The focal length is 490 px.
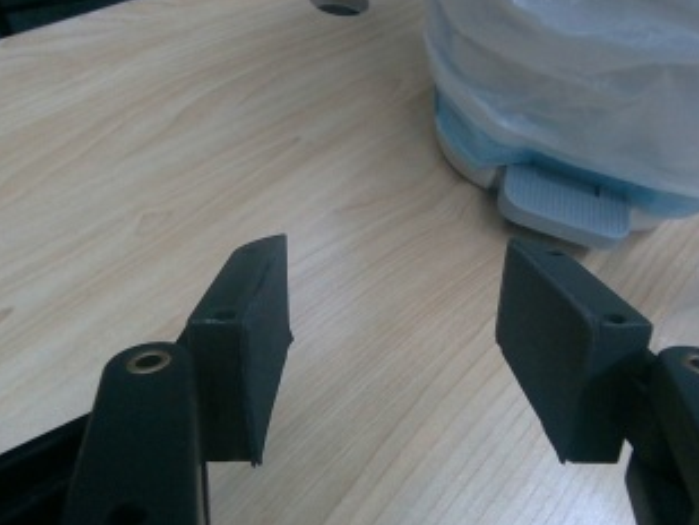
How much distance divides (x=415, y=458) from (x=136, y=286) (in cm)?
14.6

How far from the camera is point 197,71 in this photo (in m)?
0.32

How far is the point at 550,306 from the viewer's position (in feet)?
0.28

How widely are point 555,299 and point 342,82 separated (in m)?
0.28

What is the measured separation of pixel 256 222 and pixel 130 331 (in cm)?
8.2

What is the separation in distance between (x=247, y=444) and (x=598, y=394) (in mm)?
57

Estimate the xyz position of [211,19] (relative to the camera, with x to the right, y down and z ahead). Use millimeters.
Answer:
(-102, -180, 361)

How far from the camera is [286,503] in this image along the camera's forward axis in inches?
7.25

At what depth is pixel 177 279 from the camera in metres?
0.23

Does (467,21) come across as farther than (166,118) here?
No

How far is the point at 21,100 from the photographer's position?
0.29 m

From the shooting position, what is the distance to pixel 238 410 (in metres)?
0.08

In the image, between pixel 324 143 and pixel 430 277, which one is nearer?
pixel 430 277

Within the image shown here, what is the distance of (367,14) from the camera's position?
389mm

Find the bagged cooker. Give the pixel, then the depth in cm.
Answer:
[618,91], 19.2 cm

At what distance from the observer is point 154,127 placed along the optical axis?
0.948 ft

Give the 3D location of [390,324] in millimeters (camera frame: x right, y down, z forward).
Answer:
(19, 29, 233)

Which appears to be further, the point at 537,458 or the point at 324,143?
the point at 324,143
